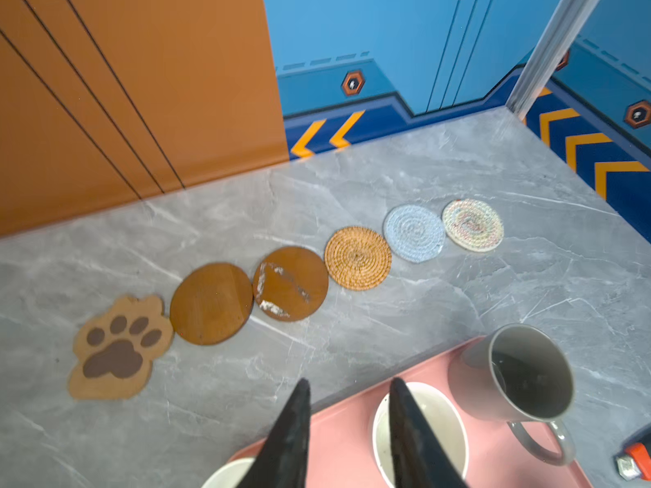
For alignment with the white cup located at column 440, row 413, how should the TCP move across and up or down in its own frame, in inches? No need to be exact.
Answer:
right 3 and down 7
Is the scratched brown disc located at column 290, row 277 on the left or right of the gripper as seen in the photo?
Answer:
left
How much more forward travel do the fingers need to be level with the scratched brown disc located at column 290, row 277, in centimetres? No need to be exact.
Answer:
28
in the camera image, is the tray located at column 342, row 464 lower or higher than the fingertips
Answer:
lower
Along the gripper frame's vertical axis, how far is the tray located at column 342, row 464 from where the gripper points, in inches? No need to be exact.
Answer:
down 10
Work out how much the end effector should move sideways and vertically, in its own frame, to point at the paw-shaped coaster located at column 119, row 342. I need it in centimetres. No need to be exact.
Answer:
left 29 and down 18
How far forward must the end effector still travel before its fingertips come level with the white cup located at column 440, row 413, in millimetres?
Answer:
102
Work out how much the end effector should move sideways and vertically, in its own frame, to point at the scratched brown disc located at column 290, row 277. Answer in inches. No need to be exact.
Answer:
left 3 and down 6
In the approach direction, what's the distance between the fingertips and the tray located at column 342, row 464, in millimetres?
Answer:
107
